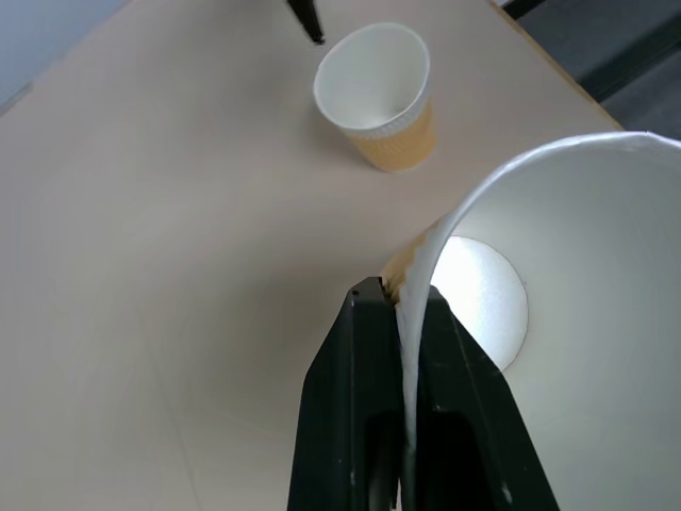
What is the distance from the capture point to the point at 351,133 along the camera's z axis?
0.267m

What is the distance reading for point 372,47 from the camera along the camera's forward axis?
286 millimetres

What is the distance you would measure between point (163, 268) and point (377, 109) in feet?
0.787

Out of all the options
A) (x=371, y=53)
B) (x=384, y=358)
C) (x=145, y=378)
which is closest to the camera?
(x=384, y=358)

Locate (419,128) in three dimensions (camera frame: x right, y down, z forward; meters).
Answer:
(0.053, -0.087, 0.282)

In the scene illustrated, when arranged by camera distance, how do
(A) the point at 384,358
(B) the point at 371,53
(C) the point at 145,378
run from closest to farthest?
1. (A) the point at 384,358
2. (B) the point at 371,53
3. (C) the point at 145,378

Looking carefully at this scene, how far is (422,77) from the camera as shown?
0.959ft

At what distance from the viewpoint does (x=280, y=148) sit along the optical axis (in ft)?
1.218

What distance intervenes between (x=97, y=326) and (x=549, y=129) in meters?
0.433

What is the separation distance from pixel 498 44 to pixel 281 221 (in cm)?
22.9

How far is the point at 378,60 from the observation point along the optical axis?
294mm

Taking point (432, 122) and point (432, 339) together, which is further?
point (432, 122)

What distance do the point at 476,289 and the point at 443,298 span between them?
0.265 ft

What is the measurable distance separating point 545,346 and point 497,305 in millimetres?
20

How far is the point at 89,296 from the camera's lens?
414 mm

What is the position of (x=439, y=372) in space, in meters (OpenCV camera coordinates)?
(0.015, 0.017, 0.062)

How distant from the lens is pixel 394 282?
0.267 feet

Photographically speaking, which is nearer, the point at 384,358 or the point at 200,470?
the point at 384,358

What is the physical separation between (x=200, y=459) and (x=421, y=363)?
0.331 m

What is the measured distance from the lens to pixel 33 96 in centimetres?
52.6

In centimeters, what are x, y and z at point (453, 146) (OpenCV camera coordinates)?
(8.7, -8.6, 32.4)

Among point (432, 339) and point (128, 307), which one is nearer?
point (432, 339)

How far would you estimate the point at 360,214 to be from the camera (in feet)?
1.095
